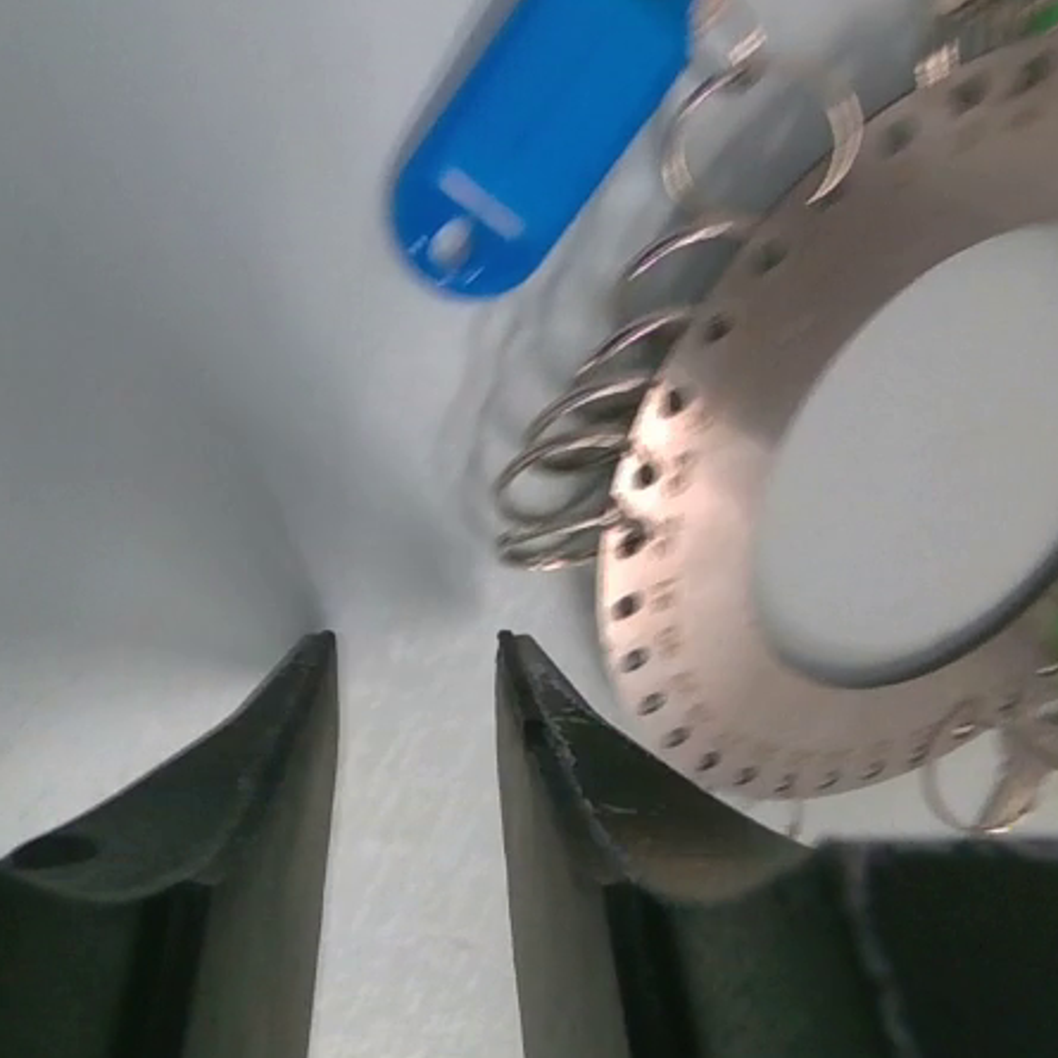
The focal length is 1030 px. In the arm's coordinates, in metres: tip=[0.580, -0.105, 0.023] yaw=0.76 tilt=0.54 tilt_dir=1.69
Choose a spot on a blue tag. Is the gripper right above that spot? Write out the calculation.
Blue tag: at (555, 103)
Where the gripper would land: (406, 641)
Offset right in the image ≈ 0.017 m
Offset up in the image ≈ 0.074 m
Image right, in the arm's axes = (cos(yaw), sin(yaw)) = (cos(0.76), sin(0.76)) = (0.725, 0.689)
Image up, in the arm's axes = (-sin(yaw), cos(yaw)) = (-0.689, 0.725)
Move = offset right · image right + offset up · image up = 0.017 · (0.725, 0.689) + 0.074 · (-0.689, 0.725) = (-0.039, 0.065) m
Target = tip + move = (0.580, -0.105) + (-0.039, 0.065) = (0.541, -0.040) m
Length of the move = √((-0.039)² + 0.065²) = 0.076 m
Lined up (within 0.02 m)? 0.076 ≥ 0.02, so no
